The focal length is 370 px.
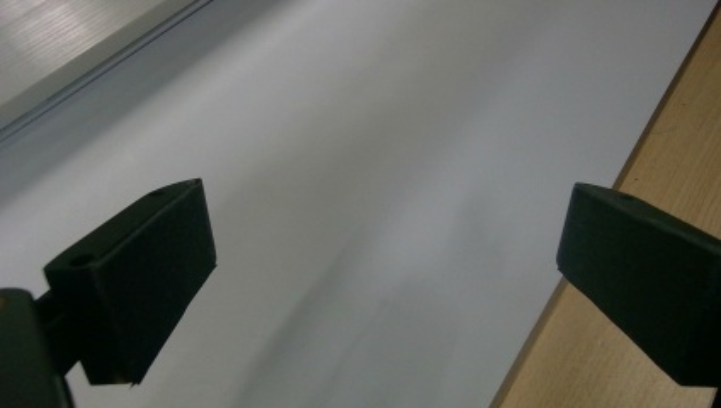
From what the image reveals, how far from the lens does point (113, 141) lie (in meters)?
0.181

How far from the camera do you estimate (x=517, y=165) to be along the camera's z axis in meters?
0.157

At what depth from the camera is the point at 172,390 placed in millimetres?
123

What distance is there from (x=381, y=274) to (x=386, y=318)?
0.016 meters

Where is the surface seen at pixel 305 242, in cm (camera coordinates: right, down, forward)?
(-2.2, 1.5, 14.6)

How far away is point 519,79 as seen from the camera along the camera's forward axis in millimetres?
182

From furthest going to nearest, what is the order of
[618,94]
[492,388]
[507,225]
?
[618,94], [507,225], [492,388]

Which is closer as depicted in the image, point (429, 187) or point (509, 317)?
point (509, 317)

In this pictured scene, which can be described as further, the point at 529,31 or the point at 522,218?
the point at 529,31

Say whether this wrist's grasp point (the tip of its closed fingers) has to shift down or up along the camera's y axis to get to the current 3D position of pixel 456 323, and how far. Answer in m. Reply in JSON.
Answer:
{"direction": "down", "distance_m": 0.039}

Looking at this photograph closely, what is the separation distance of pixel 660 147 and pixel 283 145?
175 mm

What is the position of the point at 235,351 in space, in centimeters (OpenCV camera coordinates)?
(-4.3, 5.1, 12.8)

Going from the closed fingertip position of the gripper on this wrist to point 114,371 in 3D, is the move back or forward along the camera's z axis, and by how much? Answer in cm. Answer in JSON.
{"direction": "back", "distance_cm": 4.8}

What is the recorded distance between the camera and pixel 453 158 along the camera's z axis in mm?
161

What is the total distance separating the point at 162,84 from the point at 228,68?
0.120ft

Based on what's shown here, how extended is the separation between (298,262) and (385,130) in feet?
0.241

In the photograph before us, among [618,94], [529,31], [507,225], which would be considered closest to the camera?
[507,225]

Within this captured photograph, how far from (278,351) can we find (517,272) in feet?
0.294

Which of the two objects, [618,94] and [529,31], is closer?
[618,94]

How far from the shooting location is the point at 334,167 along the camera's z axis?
0.537 feet

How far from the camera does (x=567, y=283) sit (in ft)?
0.451

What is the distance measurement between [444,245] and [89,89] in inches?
8.14

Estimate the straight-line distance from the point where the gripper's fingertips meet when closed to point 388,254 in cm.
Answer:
3.4

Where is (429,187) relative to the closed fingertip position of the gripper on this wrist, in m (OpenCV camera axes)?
(0.019, -0.009, 0.043)

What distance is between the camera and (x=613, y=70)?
0.180 meters

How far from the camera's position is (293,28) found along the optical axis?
215 millimetres

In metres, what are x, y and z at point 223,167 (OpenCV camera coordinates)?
(-0.063, -0.017, 0.168)
